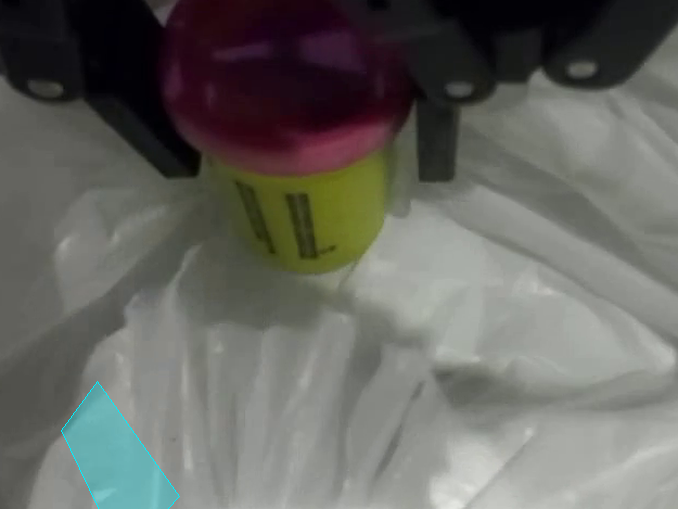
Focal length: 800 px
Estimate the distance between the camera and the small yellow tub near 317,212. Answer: Approx. 15.7 cm
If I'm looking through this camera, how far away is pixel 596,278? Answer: Approx. 19.2 cm
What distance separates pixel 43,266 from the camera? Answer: Approx. 18.8 cm
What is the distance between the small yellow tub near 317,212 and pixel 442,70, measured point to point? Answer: Approx. 4.8 cm
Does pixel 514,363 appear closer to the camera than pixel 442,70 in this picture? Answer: Nope
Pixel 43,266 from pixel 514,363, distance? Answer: Approx. 10.8 cm
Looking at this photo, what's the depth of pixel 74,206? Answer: Approx. 19.2 cm
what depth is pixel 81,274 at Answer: Approx. 18.9 cm
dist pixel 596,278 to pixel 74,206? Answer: Approx. 12.5 cm
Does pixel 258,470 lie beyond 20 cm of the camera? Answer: Nope
